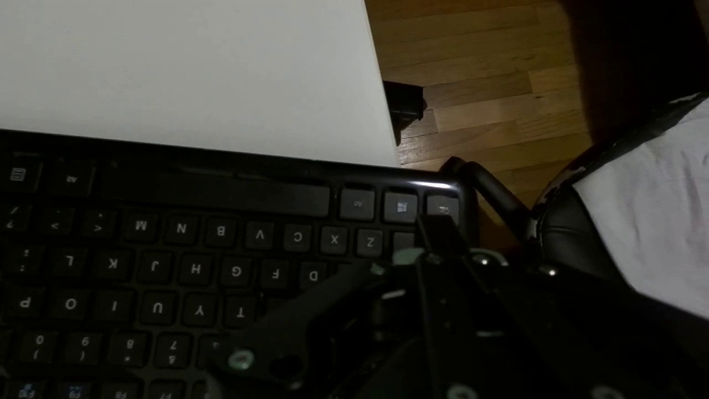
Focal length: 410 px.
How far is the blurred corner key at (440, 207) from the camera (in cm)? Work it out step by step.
True size: about 1.9 cm
Edges: (426, 204), (458, 212)
Apparent size = sqrt((458 - 426)^2 + (212 - 204)^2) = 33 px
Distance from the camera = focal length * true size / apparent size = 410 * 1.9 / 33 = 23.6 cm
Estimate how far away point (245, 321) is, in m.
0.20
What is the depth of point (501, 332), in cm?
10.0
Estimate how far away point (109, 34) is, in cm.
22.9
